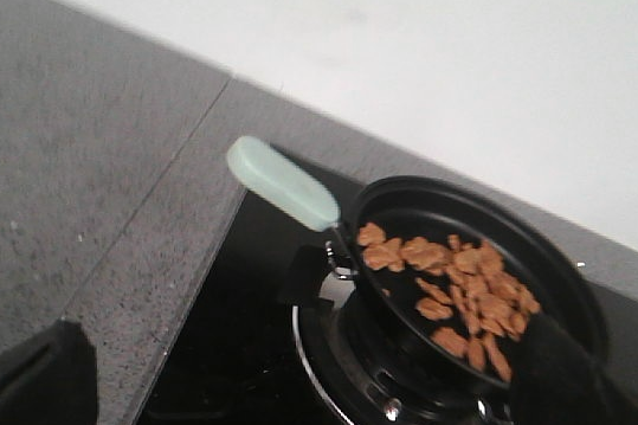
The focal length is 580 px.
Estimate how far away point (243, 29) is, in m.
0.556
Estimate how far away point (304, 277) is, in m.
0.344
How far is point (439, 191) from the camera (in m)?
0.397
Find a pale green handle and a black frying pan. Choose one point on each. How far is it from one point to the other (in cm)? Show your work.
Pale green handle: pixel (259, 168), depth ≈ 27.2 cm
Black frying pan: pixel (412, 207), depth ≈ 39.4 cm
Difference across the image ≈ 9.1 cm
Depth difference = 39.4 − 27.2 = 12.2 cm
Total distance = √(difference across the image² + depth difference²) = √(9.1² + 12.2²) = 15.2 cm
